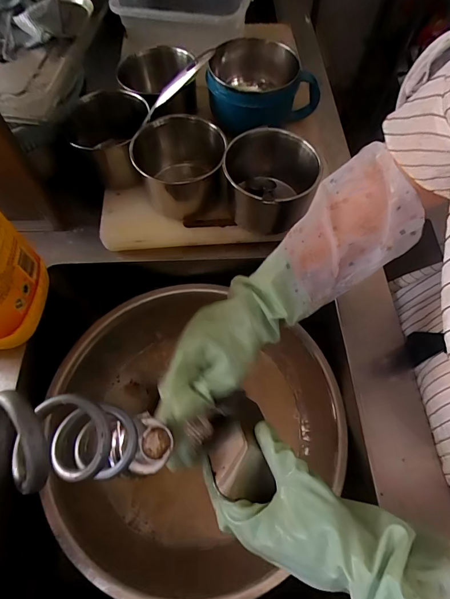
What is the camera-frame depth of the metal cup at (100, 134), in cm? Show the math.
Opposite edges: (105, 90), (105, 188)
Real size across the view ≈ 14.5 cm
Size in pixels = 188 - 90 = 98 px
Focal length ≈ 350 px
Depth = focal length × real size / size in pixels = 350 × 14.5 / 98 = 51.8 cm
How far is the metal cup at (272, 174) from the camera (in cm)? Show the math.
Opposite edges: (270, 127), (270, 235)
Real size across the view ≈ 14.8 cm
Size in pixels = 235 - 127 = 108 px
Depth = focal length × real size / size in pixels = 350 × 14.8 / 108 = 48.0 cm
